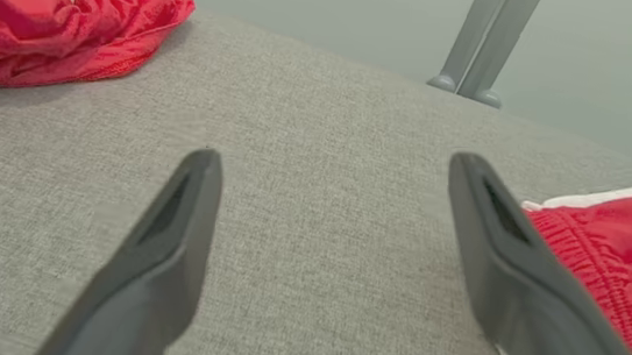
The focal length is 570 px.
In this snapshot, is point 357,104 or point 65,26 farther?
point 357,104

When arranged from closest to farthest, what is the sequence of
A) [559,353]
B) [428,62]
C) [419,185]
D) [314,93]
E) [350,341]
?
1. [559,353]
2. [350,341]
3. [419,185]
4. [314,93]
5. [428,62]

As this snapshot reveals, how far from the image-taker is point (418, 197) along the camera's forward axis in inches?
12.09

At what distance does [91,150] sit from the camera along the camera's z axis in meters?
0.269

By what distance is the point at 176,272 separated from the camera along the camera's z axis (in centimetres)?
8.0

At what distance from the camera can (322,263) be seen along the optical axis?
9.93 inches

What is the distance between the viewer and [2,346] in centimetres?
19.1

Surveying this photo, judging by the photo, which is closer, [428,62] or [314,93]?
[314,93]

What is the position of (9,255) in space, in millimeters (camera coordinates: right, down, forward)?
(-116, 29, 216)

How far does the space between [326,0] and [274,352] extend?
0.595 meters

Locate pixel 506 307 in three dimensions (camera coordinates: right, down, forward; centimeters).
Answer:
(2.7, 1.9, 8.2)

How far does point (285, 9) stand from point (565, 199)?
1.661ft

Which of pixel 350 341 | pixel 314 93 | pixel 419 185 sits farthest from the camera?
pixel 314 93

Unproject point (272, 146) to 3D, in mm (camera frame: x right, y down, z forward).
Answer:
(-23, -18, 307)

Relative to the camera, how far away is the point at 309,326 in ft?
0.745

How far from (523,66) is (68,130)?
63.8 cm

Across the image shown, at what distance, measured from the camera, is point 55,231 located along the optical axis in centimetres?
23.0

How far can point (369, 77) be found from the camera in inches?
16.24

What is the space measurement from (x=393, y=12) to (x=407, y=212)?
49.6 cm

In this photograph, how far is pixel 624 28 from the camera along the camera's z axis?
2.315ft

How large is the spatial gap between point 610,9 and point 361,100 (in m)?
0.491

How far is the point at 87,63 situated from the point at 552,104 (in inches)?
25.91

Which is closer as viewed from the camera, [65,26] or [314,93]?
[65,26]
